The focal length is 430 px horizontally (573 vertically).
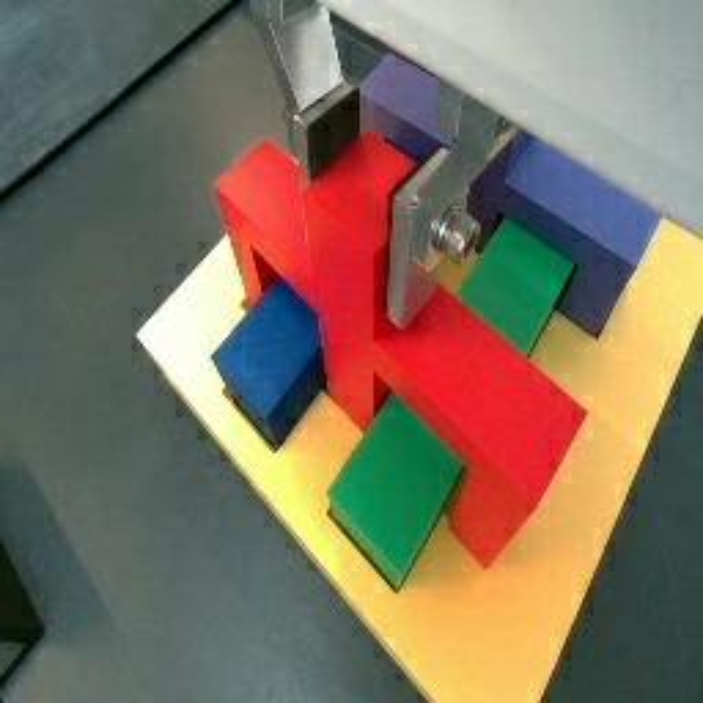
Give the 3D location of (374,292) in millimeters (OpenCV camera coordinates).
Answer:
(10, -14, 136)

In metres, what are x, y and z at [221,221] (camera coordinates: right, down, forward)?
(-0.096, -0.077, 0.336)

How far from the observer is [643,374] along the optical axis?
0.206 m

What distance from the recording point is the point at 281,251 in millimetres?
177

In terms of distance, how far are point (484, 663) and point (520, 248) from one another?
0.453ft

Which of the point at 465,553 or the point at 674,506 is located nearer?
the point at 465,553

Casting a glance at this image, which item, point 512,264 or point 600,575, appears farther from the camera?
point 600,575

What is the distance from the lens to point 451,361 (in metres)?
0.148

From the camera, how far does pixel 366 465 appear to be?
0.561ft

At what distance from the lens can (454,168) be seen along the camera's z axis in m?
0.113

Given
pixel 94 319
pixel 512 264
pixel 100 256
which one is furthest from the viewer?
pixel 100 256

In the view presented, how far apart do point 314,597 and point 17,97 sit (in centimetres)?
39.5

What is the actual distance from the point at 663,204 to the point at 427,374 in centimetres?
8.9

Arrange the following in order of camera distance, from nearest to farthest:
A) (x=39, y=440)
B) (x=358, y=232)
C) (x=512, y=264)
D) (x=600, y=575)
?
1. (x=358, y=232)
2. (x=512, y=264)
3. (x=600, y=575)
4. (x=39, y=440)

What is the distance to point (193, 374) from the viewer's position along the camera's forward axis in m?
0.224

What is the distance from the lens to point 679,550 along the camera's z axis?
0.225 m

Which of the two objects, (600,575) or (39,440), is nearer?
(600,575)

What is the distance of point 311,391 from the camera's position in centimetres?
20.8

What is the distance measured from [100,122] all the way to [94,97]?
1.6 centimetres

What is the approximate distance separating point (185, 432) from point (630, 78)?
0.866 feet

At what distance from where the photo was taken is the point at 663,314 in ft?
0.712

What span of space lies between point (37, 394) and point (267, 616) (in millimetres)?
199

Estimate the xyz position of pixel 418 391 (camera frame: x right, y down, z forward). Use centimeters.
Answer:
(2.6, 1.0, 14.6)
